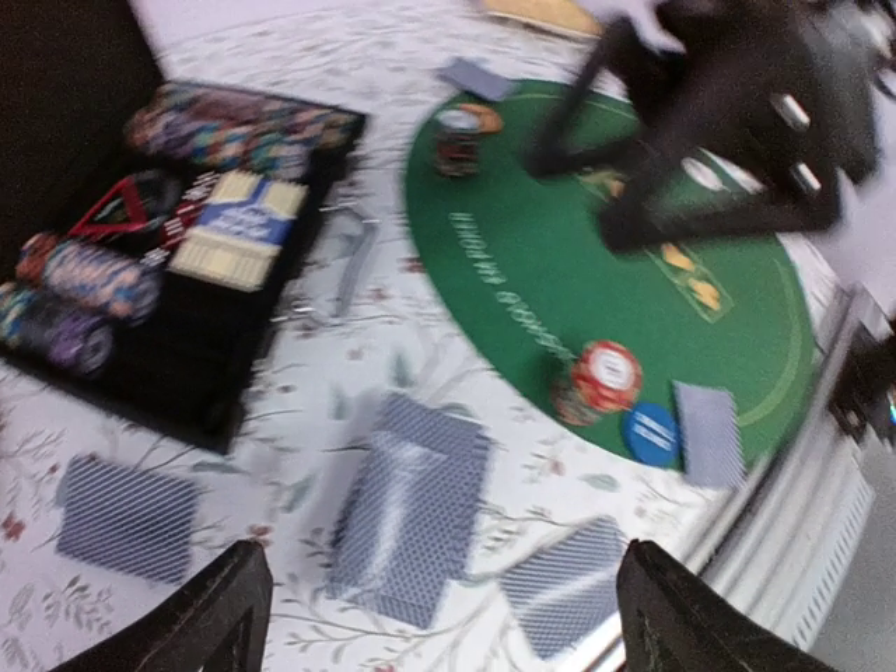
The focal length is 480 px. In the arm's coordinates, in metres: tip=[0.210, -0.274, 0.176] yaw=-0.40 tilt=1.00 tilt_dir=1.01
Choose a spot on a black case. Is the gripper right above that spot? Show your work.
Black case: at (79, 69)
Going straight down, the gripper lands at: (374, 577)
Offset right in the image ≈ -0.272 m
Offset up in the image ≈ 0.300 m
Image right, in the arm's axes = (cos(yaw), sin(yaw)) = (cos(-0.40), sin(-0.40)) = (0.921, -0.389)
Image up, in the arm's axes = (-sin(yaw), cos(yaw)) = (0.389, 0.921)
Move = offset right × image right + offset up × image up = -0.272 × (0.921, -0.389) + 0.300 × (0.389, 0.921) = (-0.134, 0.382) m
New position = tip + move = (0.210, -0.274) + (-0.134, 0.382) = (0.076, 0.108) m
Length of the move = √((-0.134)² + 0.382²) = 0.405 m
Lined up (within 0.02 m)? 0.405 ≥ 0.02, so no
